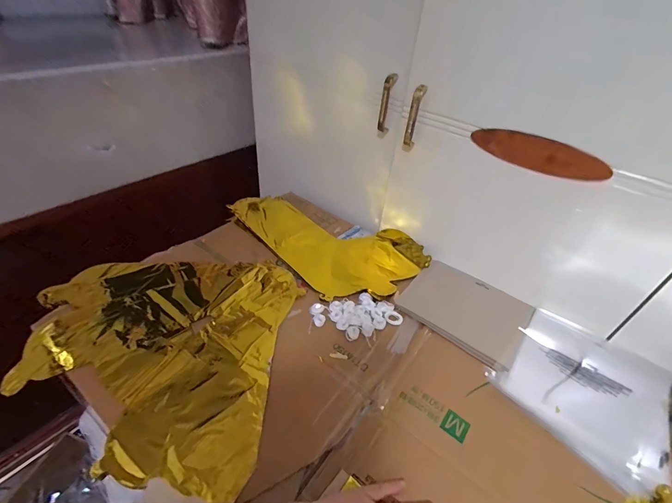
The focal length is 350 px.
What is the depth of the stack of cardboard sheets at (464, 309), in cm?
61.6
